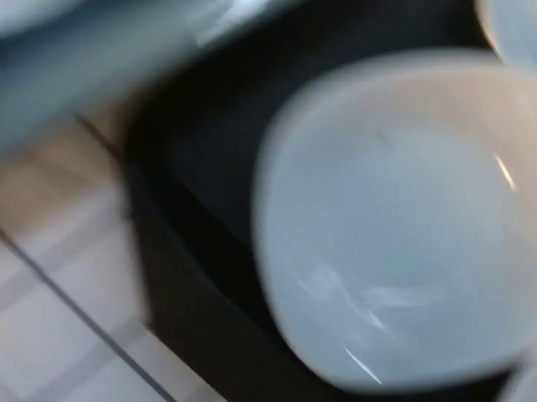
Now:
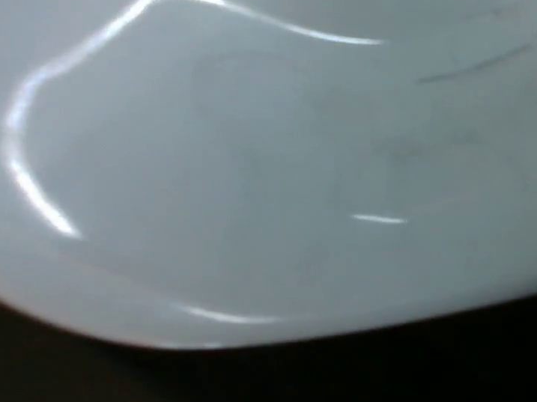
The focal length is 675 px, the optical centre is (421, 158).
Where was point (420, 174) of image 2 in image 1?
[429, 336]
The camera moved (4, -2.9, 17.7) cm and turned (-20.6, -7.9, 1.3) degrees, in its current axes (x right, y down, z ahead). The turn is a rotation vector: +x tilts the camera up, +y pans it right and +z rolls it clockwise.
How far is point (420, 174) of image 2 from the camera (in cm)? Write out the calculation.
Match in image 1: (429, 336)
Lens distortion: small
With the camera's turn undone = (429, 336) rotated by (20.6, 7.9, -1.3) degrees = (524, 88)
Parallax in x = 524 - 420 = 104 px
Pixels from centre = 524 - 421 = 103 px
Depth = (focal length * move right - pixels from centre * move ahead) / parallax = (675 * 4 - 103 * 17.7) / 104 = (2700 - 1823.1) / 104 = 876.9 / 104 = 8.4 cm
